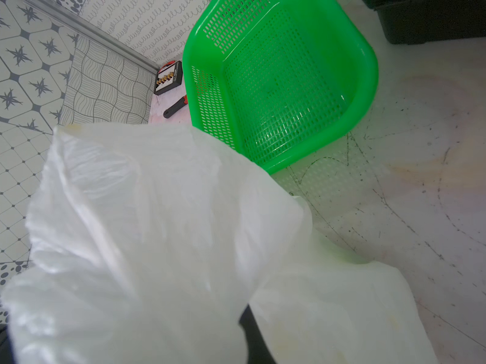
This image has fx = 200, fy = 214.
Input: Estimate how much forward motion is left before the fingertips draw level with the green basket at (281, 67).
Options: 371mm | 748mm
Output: 371mm
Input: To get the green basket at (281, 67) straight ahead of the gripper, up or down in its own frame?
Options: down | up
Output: up
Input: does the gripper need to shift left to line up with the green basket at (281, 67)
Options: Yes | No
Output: No
